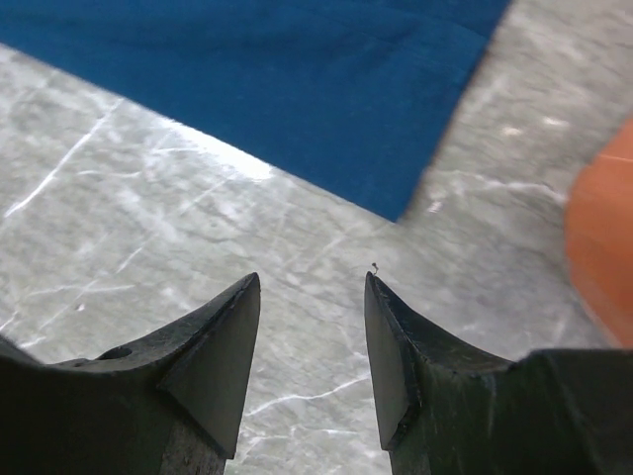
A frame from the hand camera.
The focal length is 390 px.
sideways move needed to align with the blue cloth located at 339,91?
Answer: About 1.3 centimetres to the right, I think.
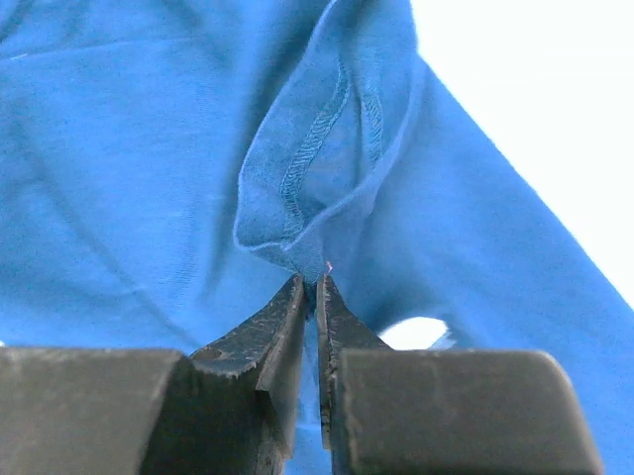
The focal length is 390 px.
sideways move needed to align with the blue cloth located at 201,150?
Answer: About 4.7 centimetres to the left, I think.
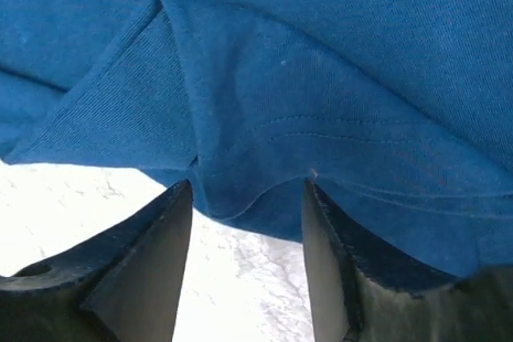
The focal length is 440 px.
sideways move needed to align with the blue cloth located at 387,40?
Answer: About 4.6 centimetres to the right, I think.
